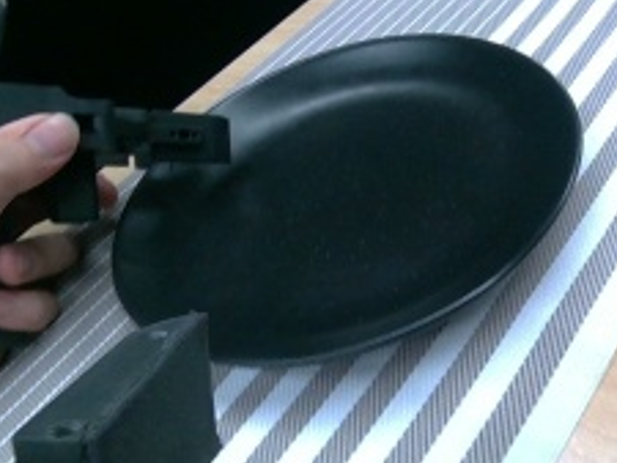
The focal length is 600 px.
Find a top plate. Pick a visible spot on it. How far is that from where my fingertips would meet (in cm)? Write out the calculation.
Where the fingertips would meet: pixel (442, 354), depth: about 11.2 cm
Top plate: pixel (379, 206), depth: about 26.7 cm
Forward = object depth - fingertip depth = 26.7 - 11.2 = 15.5 cm
Right of the fingertips: about -1.6 cm
Down from the fingertips: about -5.5 cm
Straight-line distance = sqrt(forward^2 + right^2 + down^2) = sqrt(15.5^2 + (-1.6)^2 + (-5.5)^2) = 16.5 cm
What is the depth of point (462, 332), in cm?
22.1
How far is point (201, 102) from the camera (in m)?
0.398
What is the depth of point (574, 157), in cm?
22.4
